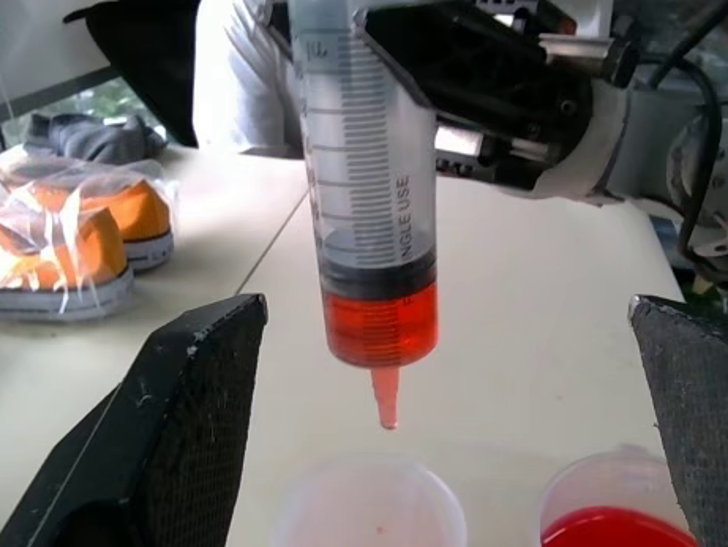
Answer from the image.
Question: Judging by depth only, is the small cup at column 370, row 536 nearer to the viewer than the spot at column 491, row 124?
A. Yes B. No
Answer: B

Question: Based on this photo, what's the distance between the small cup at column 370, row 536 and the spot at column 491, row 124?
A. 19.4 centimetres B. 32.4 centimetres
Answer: A

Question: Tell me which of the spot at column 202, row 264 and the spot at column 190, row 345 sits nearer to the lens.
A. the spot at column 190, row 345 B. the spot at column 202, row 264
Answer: A

